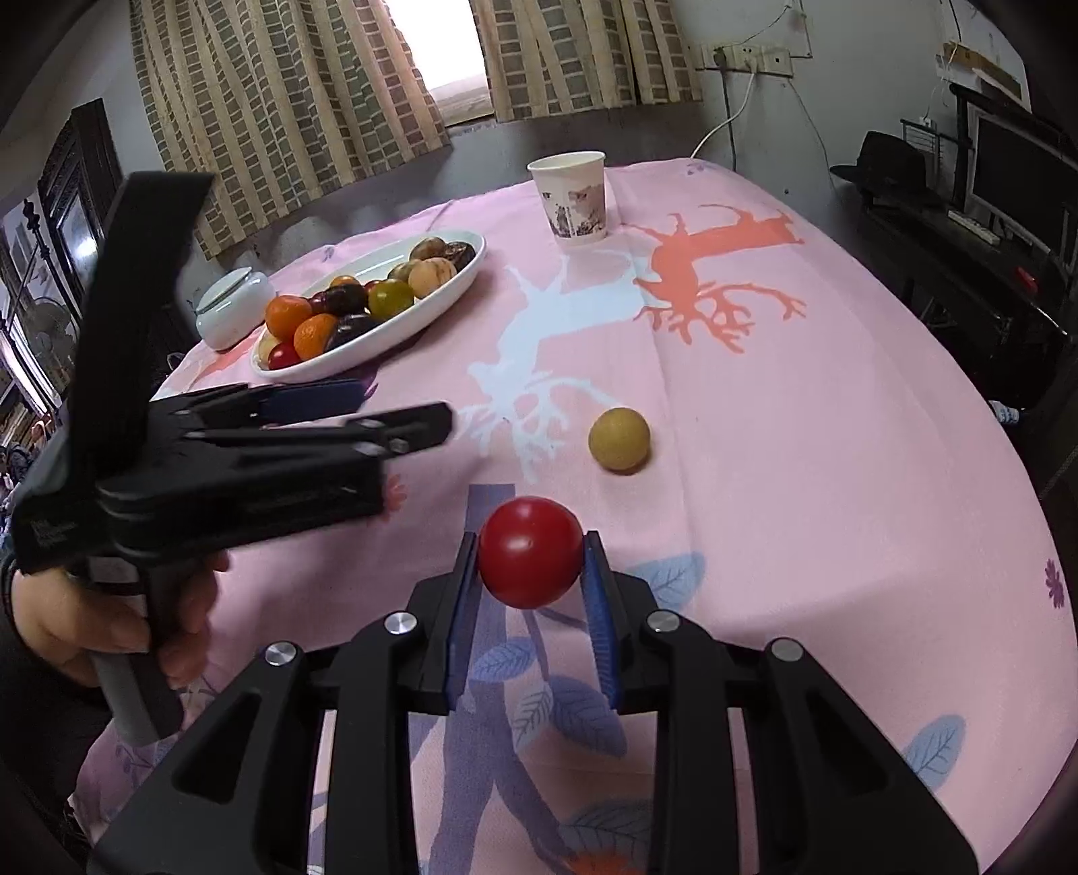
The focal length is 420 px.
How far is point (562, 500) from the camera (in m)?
0.181
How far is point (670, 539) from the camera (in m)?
0.153
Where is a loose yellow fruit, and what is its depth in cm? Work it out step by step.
Position in the image: (618, 438)
Edges: (620, 407), (620, 474)
Size in pixels = 474 − 407 = 67 px
True size ≈ 2.9 cm
Distance = focal length × true size / size in pixels = 420 × 2.9 / 67 = 18.2 cm
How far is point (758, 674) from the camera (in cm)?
6.3
